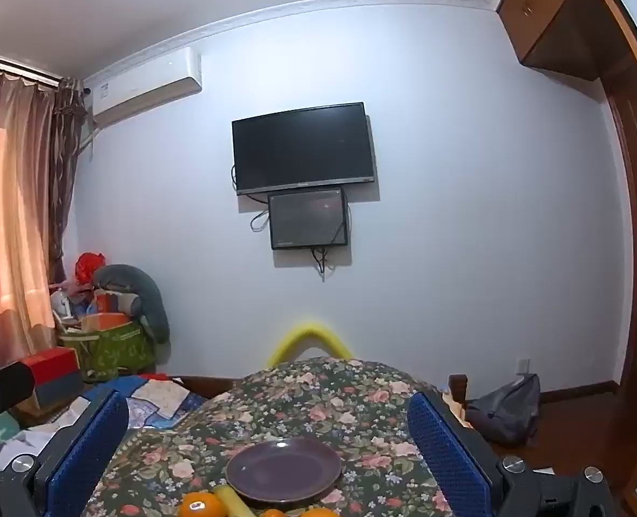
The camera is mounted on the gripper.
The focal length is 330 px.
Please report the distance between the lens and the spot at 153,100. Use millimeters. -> I'd say 1844 mm.
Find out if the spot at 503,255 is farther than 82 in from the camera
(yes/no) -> no
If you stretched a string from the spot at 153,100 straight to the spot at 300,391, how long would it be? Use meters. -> Approximately 2.025 m.
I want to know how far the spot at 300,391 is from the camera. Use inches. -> It's 31.9 in away.
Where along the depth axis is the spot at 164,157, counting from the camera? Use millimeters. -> Estimated at 1886 mm.
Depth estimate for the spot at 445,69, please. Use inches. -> About 64.4 in.
